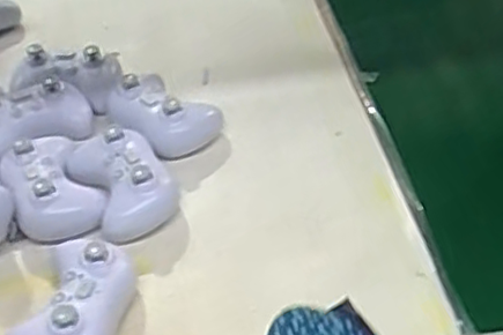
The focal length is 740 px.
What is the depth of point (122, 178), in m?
0.603
